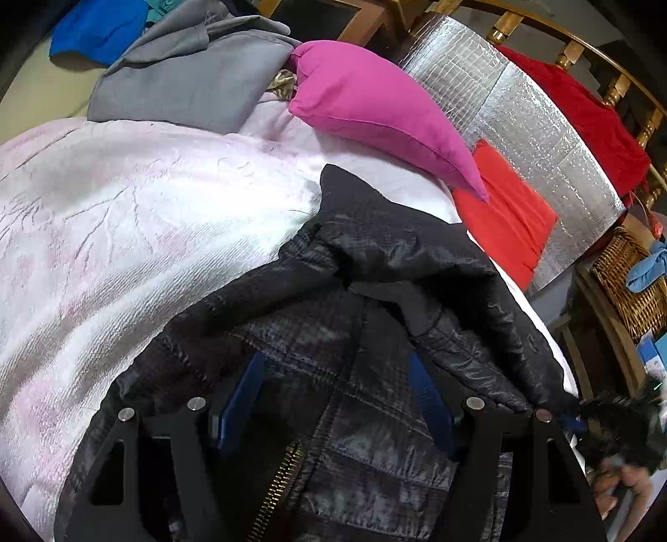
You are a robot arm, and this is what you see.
Operator: For this image, determine the depth of the pale pink bedspread at (124, 233).
Robot: 134mm
Operator: quick check: the magenta pillow at (375, 109) or the red cushion at (508, 220) closer to cam?
Robot: the magenta pillow
Operator: is the surface at (526, 164) behind the surface at (508, 102) depth-wise
Robot: yep
